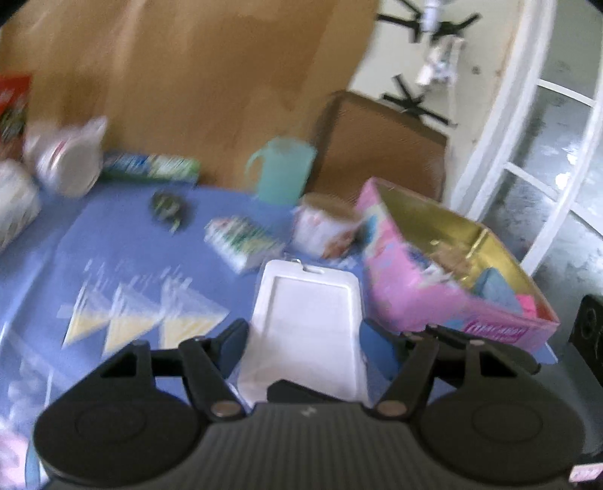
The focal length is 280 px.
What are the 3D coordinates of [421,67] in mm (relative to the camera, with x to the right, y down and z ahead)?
(247, -417, 468)

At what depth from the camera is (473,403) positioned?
5.4 centimetres

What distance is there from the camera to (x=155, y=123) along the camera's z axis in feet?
1.323

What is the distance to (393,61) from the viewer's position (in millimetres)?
452

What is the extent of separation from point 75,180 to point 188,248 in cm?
22.1

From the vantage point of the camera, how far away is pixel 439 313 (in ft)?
0.861

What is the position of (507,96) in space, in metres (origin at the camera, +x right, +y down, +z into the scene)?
(0.532, -0.434, 0.510)

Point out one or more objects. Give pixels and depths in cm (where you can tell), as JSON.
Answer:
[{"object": "blue tablecloth", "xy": [132, 245], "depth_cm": 25.8}, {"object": "white tray", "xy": [305, 302]}, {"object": "pink box", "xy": [452, 317], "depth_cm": 26.4}]

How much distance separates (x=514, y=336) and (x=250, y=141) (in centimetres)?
53.4

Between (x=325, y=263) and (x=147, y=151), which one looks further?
(x=147, y=151)

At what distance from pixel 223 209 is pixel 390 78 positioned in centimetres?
43.0

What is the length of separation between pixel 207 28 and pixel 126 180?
0.290 m

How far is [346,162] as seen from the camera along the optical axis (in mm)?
529

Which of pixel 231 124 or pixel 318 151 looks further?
pixel 318 151

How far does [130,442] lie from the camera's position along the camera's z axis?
0.131 feet

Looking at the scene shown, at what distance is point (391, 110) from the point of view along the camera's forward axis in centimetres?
50.5

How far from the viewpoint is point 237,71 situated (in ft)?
1.296

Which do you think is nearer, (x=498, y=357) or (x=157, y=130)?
(x=498, y=357)
